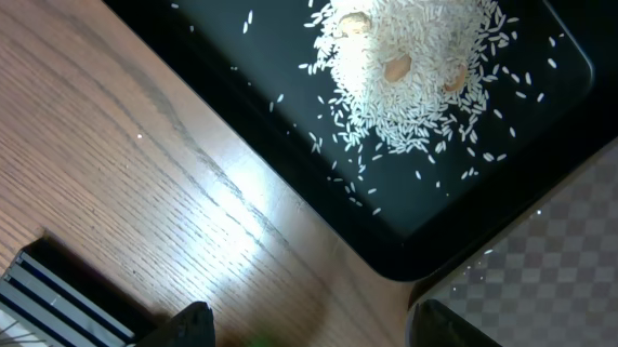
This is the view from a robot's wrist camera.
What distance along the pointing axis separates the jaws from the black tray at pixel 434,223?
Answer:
0.138 m
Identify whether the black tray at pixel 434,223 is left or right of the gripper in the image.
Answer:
right
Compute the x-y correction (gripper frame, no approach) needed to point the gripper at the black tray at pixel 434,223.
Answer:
0.085 m to the right; 0.052 m down
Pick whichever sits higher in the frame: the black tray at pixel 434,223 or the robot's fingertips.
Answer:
the black tray at pixel 434,223
